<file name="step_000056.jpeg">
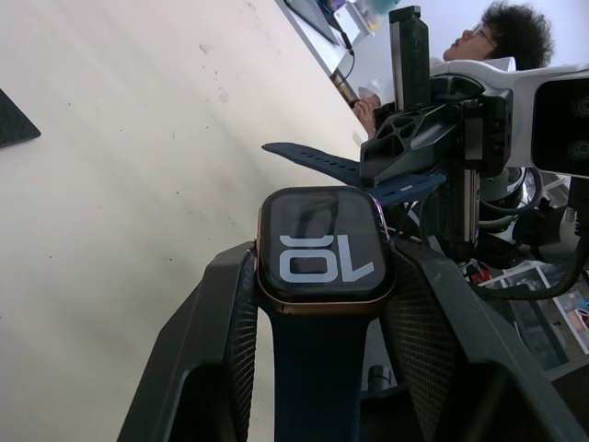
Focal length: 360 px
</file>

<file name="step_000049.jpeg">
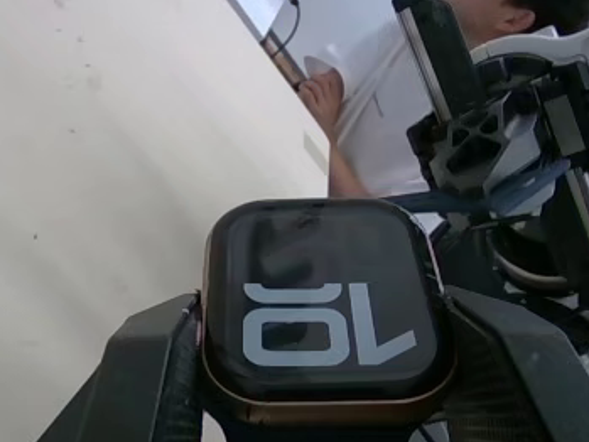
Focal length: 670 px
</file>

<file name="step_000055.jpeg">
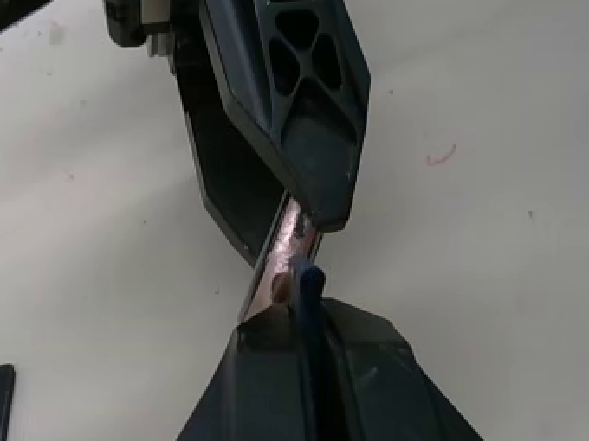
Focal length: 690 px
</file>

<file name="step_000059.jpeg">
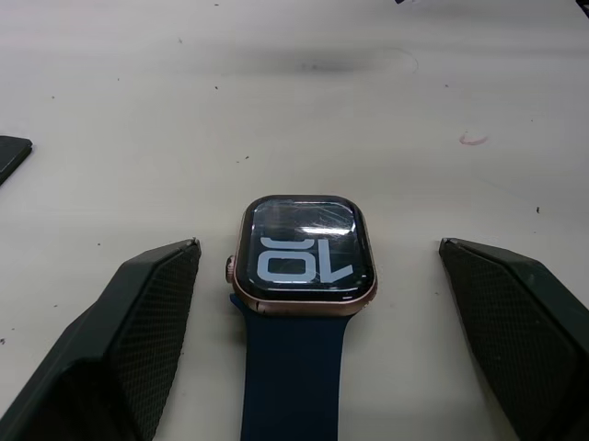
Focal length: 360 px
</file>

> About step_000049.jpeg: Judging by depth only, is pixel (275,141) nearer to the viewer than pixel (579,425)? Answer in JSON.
{"value": false}
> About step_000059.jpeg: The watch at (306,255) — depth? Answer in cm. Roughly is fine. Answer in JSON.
{"value_cm": 9}
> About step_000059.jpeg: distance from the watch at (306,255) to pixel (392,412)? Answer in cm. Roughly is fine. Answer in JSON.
{"value_cm": 4}
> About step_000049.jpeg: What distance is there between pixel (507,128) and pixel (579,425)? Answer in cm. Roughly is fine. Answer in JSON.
{"value_cm": 13}
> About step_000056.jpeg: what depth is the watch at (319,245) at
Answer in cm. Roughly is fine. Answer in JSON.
{"value_cm": 9}
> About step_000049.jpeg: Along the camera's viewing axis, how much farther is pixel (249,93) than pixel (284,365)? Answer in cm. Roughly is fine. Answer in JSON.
{"value_cm": 43}
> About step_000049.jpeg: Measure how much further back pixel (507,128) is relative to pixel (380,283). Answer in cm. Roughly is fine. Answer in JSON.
{"value_cm": 9}
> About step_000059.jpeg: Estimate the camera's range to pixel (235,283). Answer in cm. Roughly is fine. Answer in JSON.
{"value_cm": 9}
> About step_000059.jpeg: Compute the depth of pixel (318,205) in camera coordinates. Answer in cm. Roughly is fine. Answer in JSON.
{"value_cm": 10}
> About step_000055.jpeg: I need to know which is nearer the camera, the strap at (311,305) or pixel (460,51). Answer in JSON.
{"value": "strap at (311,305)"}
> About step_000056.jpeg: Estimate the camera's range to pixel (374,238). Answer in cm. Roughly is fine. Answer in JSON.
{"value_cm": 9}
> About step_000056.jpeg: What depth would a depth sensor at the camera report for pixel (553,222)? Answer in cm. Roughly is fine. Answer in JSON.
{"value_cm": 32}
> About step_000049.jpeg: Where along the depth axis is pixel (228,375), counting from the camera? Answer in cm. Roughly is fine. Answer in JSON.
{"value_cm": 8}
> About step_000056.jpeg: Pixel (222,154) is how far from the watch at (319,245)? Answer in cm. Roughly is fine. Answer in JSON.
{"value_cm": 18}
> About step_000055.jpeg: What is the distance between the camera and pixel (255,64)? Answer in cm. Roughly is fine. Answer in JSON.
{"value_cm": 12}
